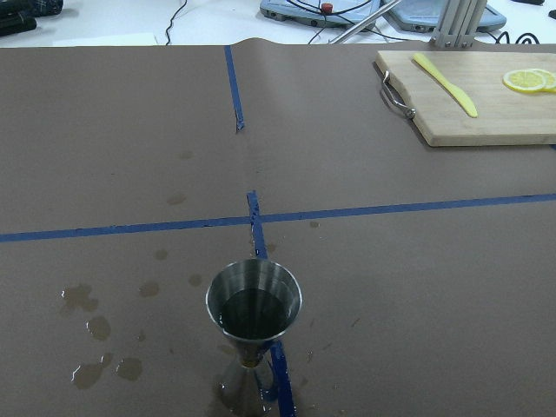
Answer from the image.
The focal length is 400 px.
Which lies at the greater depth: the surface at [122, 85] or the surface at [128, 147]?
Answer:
the surface at [122, 85]
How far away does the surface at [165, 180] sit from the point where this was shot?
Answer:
43.0 cm
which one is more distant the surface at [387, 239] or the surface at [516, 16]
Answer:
the surface at [516, 16]
